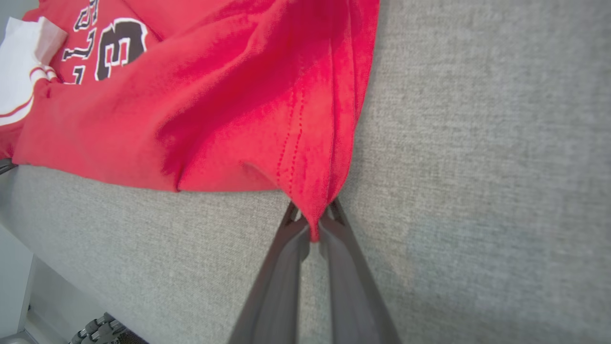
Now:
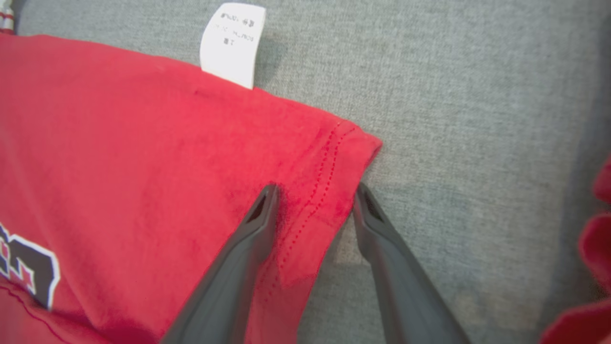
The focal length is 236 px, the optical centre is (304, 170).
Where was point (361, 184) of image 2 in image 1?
moved
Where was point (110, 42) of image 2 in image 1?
out of view
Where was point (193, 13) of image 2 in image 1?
out of view
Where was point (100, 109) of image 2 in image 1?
out of view
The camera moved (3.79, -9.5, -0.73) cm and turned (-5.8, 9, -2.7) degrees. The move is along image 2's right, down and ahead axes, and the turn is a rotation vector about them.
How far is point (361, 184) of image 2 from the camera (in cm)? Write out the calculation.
Same point in image 1: it moved, so can't triangulate
Depth ≈ 9.2 cm
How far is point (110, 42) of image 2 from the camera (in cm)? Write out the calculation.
Same point in image 1: out of view, so can't triangulate
Depth ≈ 12.8 cm
